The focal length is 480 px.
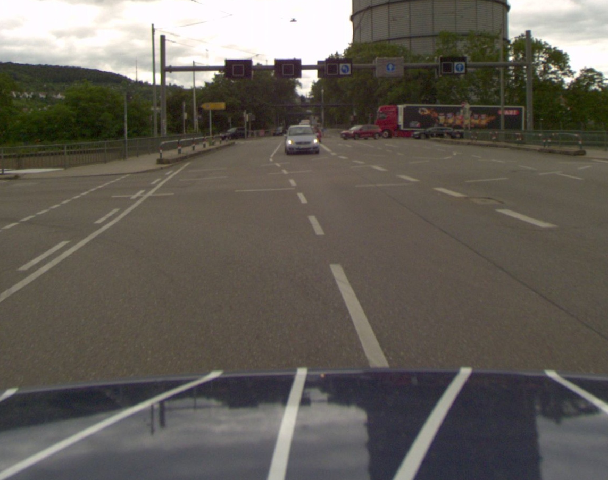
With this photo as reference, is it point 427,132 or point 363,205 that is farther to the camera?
point 427,132

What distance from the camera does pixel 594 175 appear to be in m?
14.8

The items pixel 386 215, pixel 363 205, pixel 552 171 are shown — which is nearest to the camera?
pixel 386 215

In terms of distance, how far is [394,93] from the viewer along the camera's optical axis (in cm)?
6074

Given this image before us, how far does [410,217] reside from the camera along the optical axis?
8760 mm

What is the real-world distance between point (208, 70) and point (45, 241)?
25.7m

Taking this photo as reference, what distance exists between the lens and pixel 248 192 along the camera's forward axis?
1265 centimetres

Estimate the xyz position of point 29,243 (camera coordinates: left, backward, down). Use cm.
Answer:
(434, -787, 2)

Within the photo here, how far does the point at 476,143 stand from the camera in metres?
33.8

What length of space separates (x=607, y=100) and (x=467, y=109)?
2625 cm

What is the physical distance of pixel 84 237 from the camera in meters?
8.16

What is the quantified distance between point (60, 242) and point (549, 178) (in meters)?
12.6

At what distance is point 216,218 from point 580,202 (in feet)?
24.0

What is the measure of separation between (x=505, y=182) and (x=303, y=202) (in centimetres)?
589

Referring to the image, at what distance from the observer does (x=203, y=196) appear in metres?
12.1

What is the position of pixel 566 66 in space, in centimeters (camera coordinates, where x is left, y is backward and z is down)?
(-3342, -5825, -2175)

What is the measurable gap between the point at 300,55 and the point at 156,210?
22007 mm

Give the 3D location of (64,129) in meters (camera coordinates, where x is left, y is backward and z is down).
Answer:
(29.89, -58.67, -13.62)

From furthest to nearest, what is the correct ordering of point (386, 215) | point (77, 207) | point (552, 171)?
1. point (552, 171)
2. point (77, 207)
3. point (386, 215)

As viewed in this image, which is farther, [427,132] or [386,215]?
[427,132]

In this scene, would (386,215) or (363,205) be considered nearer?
(386,215)

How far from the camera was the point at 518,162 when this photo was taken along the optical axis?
19278mm

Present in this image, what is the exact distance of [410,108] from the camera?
53.5 metres
